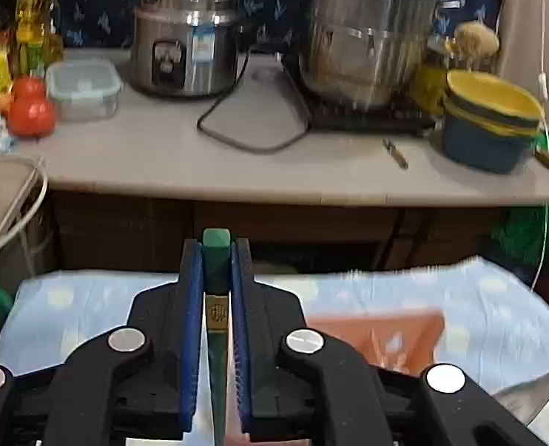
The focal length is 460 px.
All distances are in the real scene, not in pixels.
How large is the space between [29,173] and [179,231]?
1.156 feet

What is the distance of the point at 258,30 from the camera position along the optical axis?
45.79 inches

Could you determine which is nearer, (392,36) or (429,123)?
(392,36)

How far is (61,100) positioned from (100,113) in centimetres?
8.5

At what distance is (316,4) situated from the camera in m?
0.815

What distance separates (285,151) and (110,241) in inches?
15.97

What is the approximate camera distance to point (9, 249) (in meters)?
0.713

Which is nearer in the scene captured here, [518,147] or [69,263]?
[518,147]

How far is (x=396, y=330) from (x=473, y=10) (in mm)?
1009

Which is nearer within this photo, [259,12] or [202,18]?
[202,18]

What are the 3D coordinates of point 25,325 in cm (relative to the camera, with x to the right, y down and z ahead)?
(-28.2, 13.2, 46.8)

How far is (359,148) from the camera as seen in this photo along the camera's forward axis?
88.0cm

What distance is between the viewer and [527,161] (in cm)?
93.4

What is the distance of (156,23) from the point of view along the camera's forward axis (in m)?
0.822

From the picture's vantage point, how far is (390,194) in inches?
29.94

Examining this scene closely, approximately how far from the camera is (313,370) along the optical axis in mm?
72

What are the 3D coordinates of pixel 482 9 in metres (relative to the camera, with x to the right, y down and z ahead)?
(0.582, -0.537, 1.039)
